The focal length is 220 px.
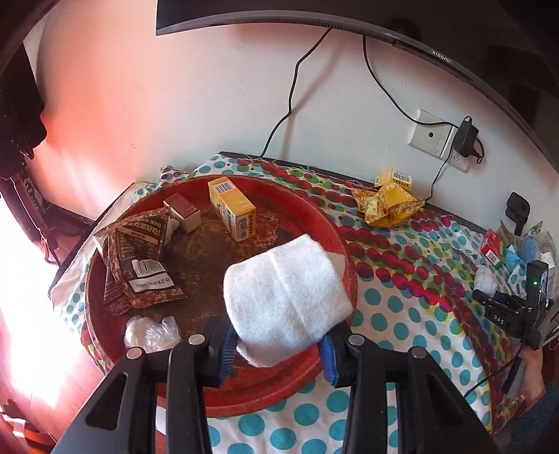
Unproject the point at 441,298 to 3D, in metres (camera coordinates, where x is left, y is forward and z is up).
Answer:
(-0.242, 0.236, -0.084)

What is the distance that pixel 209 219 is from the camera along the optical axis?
30.9 centimetres

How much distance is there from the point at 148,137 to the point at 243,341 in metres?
0.626

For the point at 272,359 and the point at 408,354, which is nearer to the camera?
the point at 408,354

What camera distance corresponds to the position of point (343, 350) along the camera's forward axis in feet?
0.236

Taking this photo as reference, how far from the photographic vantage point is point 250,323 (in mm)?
83

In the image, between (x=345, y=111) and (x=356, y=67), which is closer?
(x=356, y=67)

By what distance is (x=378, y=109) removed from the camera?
0.319 m

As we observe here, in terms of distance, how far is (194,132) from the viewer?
0.450 m

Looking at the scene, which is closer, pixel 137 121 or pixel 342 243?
pixel 342 243

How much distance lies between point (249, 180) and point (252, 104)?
19.5cm

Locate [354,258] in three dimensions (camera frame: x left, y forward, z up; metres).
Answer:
(-0.109, 0.283, -0.024)

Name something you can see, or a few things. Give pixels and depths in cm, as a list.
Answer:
- tray (335, 238): 26.0 cm

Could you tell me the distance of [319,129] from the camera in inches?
15.23

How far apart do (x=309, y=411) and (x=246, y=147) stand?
19.33 inches

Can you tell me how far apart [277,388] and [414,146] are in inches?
18.29

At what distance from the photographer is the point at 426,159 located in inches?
13.92

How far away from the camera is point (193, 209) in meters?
0.278
